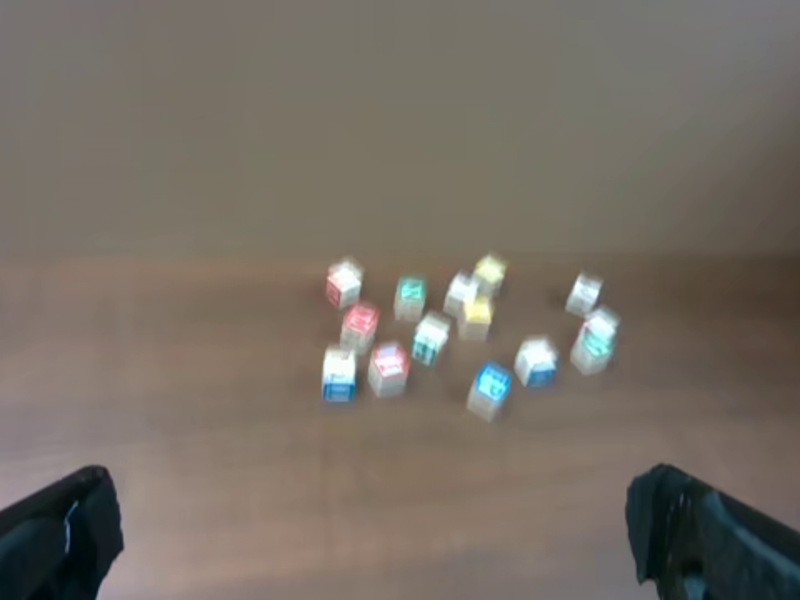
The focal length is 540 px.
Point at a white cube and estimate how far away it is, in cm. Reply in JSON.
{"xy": [539, 357], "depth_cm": 57.2}
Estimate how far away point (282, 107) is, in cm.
55.8
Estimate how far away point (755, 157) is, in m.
0.719
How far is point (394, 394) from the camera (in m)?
0.541
